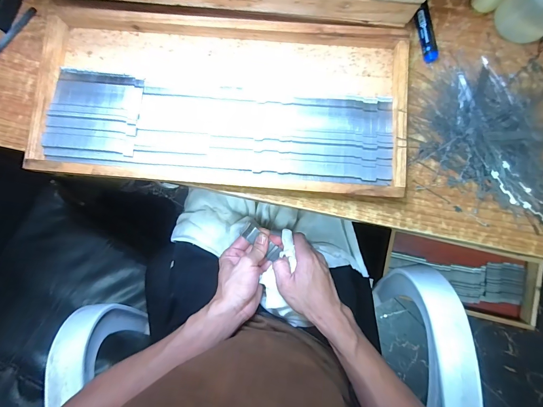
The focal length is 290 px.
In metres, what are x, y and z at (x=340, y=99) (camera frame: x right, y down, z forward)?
(0.085, -0.129, 0.345)

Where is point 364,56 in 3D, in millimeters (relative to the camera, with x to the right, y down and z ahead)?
(116, -184, 349)

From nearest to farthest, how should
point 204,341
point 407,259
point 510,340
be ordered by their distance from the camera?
point 204,341, point 407,259, point 510,340

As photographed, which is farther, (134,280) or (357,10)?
(134,280)

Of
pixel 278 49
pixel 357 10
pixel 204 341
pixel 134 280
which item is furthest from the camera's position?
pixel 134 280

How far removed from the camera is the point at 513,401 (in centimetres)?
105.1

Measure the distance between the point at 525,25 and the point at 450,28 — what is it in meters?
0.080

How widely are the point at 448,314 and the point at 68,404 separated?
517mm

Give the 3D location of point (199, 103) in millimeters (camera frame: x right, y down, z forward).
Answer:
(-87, -120, 335)

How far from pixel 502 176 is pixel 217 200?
0.408 meters

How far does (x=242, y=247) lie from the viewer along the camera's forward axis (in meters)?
0.463

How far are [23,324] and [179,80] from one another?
2.361ft

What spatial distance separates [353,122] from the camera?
1.115ft

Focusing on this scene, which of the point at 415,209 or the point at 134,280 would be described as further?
the point at 134,280

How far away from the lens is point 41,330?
2.187ft

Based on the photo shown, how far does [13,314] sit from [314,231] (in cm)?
73.5

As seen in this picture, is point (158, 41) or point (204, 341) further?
point (204, 341)

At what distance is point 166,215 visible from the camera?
73.4cm

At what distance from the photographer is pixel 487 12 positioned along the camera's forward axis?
1.170 feet

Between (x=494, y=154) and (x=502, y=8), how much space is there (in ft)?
0.604

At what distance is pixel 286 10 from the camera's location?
1.037ft

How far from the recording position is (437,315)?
1.408ft

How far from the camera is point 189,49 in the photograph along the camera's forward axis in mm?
348
